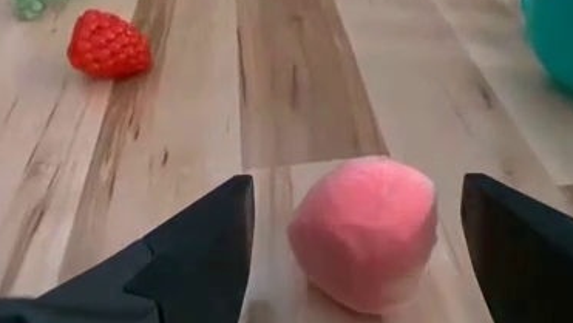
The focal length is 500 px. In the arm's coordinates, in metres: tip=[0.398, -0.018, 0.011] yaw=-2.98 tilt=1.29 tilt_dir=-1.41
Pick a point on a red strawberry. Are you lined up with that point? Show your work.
Red strawberry: pixel (110, 54)
Going straight down, the gripper lands at: (366, 193)
Gap right in the image ≈ -0.081 m
Gap up in the image ≈ 0.070 m
Image right, in the arm's axes = (cos(yaw), sin(yaw)) = (cos(-2.98), sin(-2.98)) = (-0.987, -0.161)
Image up, in the arm's axes = (-sin(yaw), cos(yaw)) = (0.161, -0.987)
Move = gap right · image right + gap up · image up = -0.081 · (-0.987, -0.161) + 0.070 · (0.161, -0.987) = (0.091, -0.056) m
New position = tip + move = (0.398, -0.018) + (0.091, -0.056) = (0.489, -0.074) m
Distance to move = √(0.091² + (-0.056)²) = 0.107 m
Lined up (within 0.02 m)? 0.107 ≥ 0.02, so no
